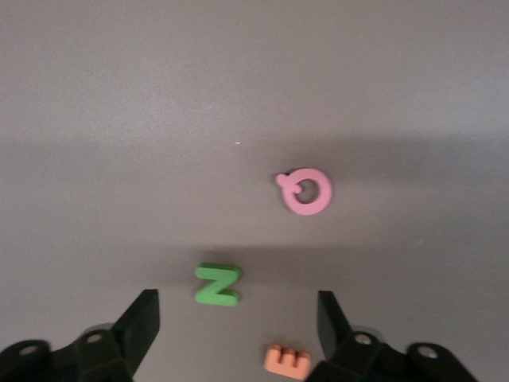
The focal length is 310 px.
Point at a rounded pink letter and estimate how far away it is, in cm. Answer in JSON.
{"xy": [289, 182], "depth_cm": 21.2}
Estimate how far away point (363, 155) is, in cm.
21.2
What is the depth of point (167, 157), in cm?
22.4
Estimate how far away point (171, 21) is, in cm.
20.6
